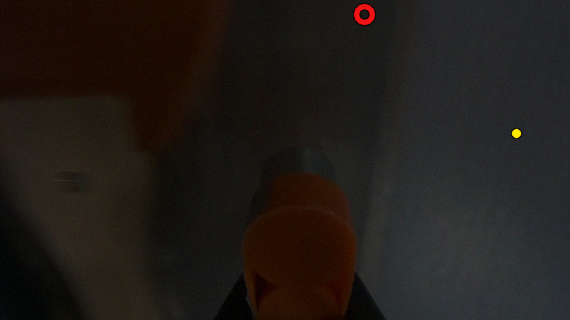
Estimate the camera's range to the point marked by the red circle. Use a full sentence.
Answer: Measured from the camera, the point marked by the red circle is 115 mm away.
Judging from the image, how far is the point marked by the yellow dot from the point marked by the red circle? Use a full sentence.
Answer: Measured point to point, the point marked by the yellow dot and the point marked by the red circle are 74 mm apart.
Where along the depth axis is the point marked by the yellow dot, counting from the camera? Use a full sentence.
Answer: The camera's distance to the point marked by the yellow dot comes out to 139 mm.
